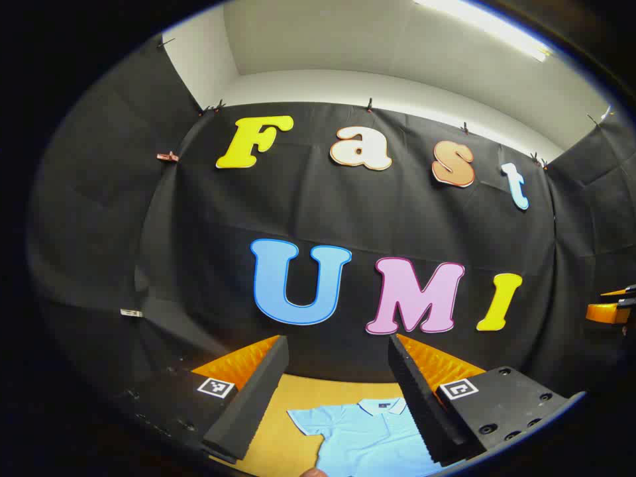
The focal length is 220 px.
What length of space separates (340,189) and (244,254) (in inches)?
16.40

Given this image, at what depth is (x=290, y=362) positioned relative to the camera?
691mm

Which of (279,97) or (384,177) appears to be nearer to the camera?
(384,177)

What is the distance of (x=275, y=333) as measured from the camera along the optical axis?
0.69 metres

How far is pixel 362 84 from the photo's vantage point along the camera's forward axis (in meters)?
0.94

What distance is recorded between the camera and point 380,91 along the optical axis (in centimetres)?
92.5

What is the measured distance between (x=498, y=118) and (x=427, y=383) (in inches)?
71.92

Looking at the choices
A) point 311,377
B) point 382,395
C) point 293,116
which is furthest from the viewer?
point 293,116

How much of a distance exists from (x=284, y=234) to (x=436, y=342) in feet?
2.40

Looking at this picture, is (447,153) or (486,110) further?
(486,110)

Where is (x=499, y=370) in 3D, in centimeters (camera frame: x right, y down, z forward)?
(8.5, 7.4, 5.4)

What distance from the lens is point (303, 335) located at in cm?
67.9

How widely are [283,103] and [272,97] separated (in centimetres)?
16.6

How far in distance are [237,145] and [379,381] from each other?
1.28m

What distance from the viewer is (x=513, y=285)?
0.61 m

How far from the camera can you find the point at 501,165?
2.232ft

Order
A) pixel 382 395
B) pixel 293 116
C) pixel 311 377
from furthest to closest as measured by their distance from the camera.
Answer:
1. pixel 293 116
2. pixel 311 377
3. pixel 382 395

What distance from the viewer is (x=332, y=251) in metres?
0.68

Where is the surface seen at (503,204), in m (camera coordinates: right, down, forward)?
(0.780, -0.176, 0.645)

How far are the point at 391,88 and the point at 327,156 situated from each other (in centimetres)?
78.7

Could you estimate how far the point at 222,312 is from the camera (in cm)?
70.4

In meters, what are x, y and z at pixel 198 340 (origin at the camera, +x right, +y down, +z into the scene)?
(-0.505, 0.456, 0.676)

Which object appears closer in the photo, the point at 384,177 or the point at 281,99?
the point at 384,177
